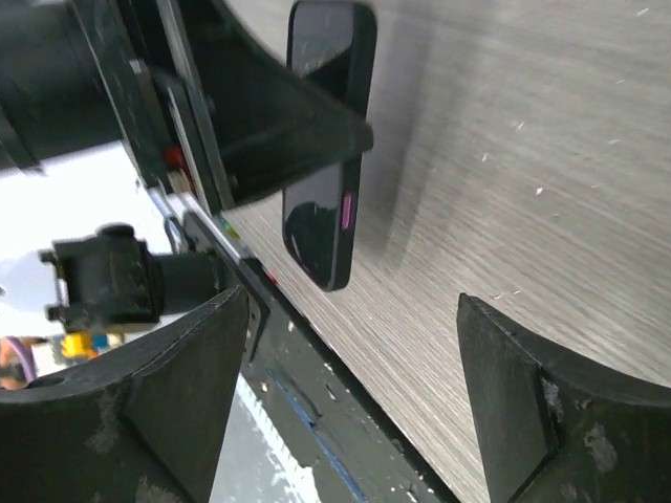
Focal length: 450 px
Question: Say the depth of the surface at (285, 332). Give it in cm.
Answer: 39.0 centimetres.

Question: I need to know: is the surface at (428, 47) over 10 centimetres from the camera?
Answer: Yes.

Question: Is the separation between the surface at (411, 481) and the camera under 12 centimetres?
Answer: No.

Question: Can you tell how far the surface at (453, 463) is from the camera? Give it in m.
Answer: 0.256 metres.

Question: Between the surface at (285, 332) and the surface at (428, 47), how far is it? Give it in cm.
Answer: 24.9 centimetres.

